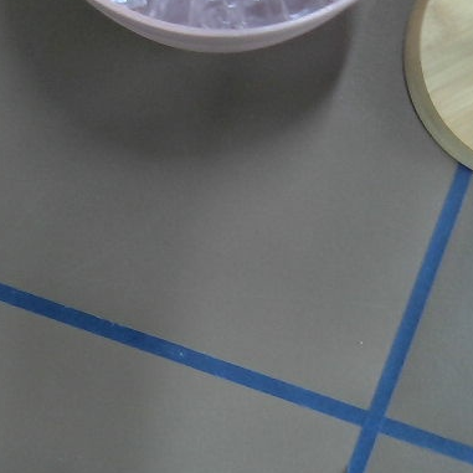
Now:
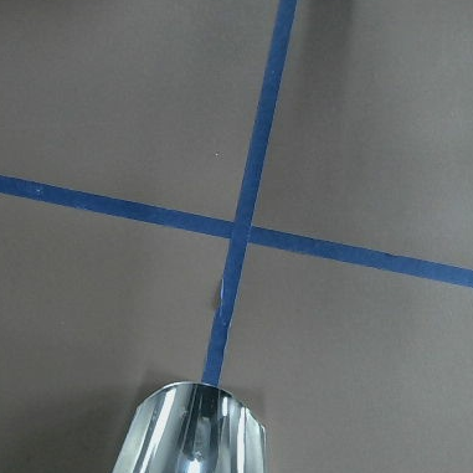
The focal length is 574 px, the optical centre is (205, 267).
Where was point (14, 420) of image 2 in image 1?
out of view
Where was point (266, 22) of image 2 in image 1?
[428, 218]
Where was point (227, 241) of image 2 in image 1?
[359, 428]
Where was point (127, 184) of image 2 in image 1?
[268, 359]
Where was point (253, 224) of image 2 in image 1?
[387, 415]
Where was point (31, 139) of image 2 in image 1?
[181, 302]
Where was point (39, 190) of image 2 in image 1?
[181, 353]
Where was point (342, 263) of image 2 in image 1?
[467, 466]
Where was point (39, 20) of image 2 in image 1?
[205, 185]
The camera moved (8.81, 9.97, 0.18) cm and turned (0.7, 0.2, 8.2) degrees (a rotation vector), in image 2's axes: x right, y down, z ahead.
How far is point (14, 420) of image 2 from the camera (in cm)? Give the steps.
Same point in image 1: out of view, so can't triangulate
Depth by eye ≈ 32.7 cm
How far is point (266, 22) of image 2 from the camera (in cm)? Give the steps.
Same point in image 1: (428, 218)
Lens distortion: small
Corrected for the turn = (428, 218) rotated by (-0.7, -0.2, -8.2) degrees = (417, 194)
Disparity in y = 194 − 22 = 172 px
Pixels from centre = 194 − 267 = -73 px
Depth = (focal length × move down − pixels from centre × move ahead) ÷ disparity = (574 × 9.97 − (-73) × 0.18) ÷ 172 = (5722.78 − (-13.14)) ÷ 172 = 5735.92 ÷ 172 = 33.3 cm
